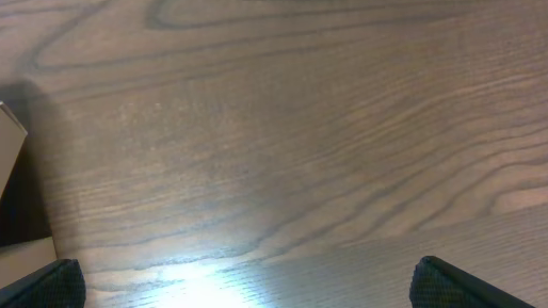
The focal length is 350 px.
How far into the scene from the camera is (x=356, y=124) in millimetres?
339

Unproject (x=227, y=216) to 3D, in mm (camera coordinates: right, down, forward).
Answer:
(-46, 62, 336)

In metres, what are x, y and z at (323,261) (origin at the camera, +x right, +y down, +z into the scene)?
(0.047, 0.105, 0.339)

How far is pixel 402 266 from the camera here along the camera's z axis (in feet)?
1.123

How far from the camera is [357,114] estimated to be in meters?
0.339

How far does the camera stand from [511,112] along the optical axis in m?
0.344

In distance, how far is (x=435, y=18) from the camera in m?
0.341

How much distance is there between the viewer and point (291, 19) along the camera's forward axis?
336mm

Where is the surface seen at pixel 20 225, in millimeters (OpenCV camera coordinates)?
(-258, 73, 329)

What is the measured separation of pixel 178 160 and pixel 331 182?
0.150 meters

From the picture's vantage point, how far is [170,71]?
0.332 metres

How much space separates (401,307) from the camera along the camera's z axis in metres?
0.342

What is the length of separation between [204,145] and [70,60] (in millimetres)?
159

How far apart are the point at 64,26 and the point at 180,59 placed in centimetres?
12.3

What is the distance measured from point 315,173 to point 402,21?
16.6cm

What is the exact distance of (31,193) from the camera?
0.329m

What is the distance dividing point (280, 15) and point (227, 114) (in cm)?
10.8

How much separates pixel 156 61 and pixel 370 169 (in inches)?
9.19
